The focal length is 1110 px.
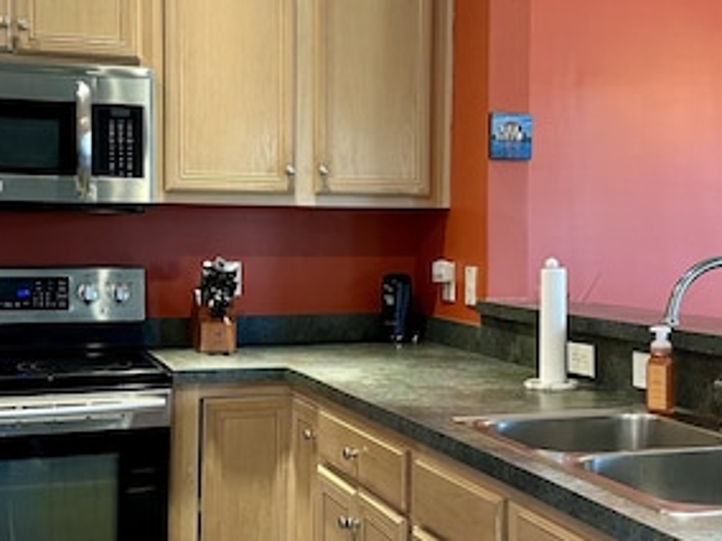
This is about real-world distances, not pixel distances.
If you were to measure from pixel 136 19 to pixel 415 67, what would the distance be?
86 cm

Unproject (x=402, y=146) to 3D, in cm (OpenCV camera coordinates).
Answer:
(13, -39, 349)

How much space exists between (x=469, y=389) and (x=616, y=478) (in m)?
0.71

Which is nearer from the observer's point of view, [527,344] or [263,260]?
[527,344]

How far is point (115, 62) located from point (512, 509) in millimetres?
1958

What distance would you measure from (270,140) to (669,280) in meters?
1.79

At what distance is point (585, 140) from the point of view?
4.12m

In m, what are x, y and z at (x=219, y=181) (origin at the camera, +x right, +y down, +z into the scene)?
(-0.42, -0.27, 3.33)

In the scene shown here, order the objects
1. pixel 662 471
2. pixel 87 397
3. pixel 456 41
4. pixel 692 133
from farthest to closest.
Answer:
1. pixel 692 133
2. pixel 456 41
3. pixel 87 397
4. pixel 662 471

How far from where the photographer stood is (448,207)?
11.5 ft

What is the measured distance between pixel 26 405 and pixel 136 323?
2.15ft

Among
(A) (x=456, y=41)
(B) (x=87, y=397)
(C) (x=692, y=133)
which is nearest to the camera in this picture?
(B) (x=87, y=397)

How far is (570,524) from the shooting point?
5.42 ft

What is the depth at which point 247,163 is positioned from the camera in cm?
335

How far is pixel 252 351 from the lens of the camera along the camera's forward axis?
135 inches

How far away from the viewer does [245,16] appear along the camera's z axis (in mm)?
3337

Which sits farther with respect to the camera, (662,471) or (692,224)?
(692,224)

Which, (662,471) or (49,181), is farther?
(49,181)

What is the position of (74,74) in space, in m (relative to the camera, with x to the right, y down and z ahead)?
(-0.79, -0.54, 3.12)

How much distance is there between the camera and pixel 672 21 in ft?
13.8

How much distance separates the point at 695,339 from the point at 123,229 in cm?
193

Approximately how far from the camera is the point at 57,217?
3.47m

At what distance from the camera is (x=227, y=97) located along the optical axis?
333cm
